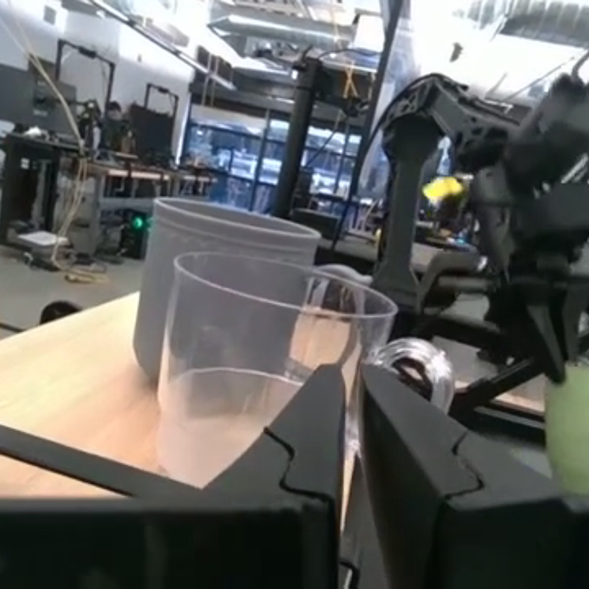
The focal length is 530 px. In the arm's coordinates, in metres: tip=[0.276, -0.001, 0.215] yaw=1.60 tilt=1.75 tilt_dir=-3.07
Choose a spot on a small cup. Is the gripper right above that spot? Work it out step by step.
Small cup: pixel (251, 385)
Going straight down, the gripper lands: below the image
Offset right in the image ≈ -0.022 m
Offset up in the image ≈ 0.041 m
Image right, in the arm's axes = (cos(yaw), sin(yaw)) = (cos(1.60), sin(1.60)) = (-0.029, 1.000)
Image up, in the arm's axes = (-sin(yaw), cos(yaw)) = (-1.000, -0.029)
Move = offset right · image right + offset up · image up = -0.022 · (-0.029, 1.000) + 0.041 · (-1.000, -0.029) = (-0.040, -0.023) m
Target = tip + move = (0.276, -0.001) + (-0.040, -0.023) = (0.236, -0.024) m
Length of the move = √((-0.040)² + (-0.023)²) = 0.046 m
Lined up (within 0.02 m)? 0.046 ≥ 0.02, so no
